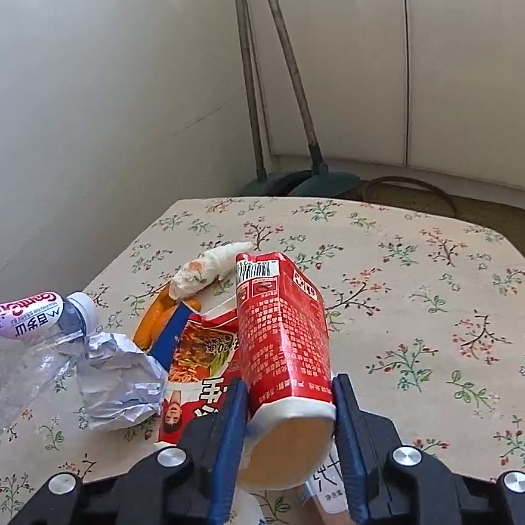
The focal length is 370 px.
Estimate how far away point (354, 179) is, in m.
0.838
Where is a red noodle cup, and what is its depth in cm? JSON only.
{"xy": [284, 337], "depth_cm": 12.2}
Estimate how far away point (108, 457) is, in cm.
24.6
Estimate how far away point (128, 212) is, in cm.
60.7
